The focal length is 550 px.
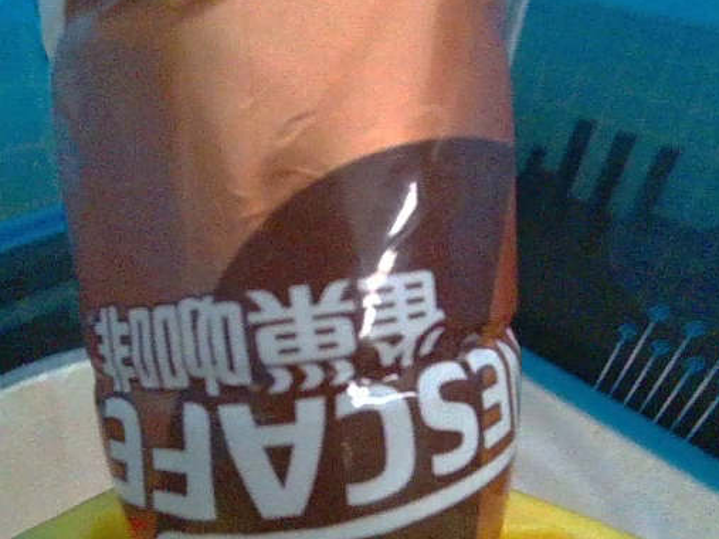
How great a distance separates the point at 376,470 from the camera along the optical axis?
1.81 inches

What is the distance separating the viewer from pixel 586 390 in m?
0.709

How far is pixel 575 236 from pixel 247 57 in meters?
0.659

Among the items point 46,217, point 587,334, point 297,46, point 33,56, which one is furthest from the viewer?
point 587,334

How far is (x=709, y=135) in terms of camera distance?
533 mm

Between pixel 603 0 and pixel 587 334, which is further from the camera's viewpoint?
pixel 587 334

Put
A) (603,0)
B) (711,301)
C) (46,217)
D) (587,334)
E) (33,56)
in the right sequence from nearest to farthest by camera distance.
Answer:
(33,56), (46,217), (603,0), (711,301), (587,334)

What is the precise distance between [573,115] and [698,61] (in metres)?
0.119

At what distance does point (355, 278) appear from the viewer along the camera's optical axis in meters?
0.048

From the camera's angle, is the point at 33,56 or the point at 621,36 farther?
the point at 621,36

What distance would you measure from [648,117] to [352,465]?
0.610 meters

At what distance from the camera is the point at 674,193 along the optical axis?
57.1 centimetres

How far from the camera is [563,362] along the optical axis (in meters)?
0.724

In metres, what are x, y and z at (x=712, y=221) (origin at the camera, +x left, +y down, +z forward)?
(-0.346, -0.046, 0.558)

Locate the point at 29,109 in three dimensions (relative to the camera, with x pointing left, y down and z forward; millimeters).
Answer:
(182, -88, 295)

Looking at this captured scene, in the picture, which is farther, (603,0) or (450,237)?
(603,0)

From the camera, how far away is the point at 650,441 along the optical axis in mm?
654

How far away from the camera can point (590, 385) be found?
0.709 m

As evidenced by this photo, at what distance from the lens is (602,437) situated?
630mm

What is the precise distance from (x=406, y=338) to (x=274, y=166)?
0.062ft

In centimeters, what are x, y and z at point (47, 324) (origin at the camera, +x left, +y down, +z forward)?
(21.2, 3.7, 36.2)

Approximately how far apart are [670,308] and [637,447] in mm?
160

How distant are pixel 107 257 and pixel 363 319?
26 millimetres
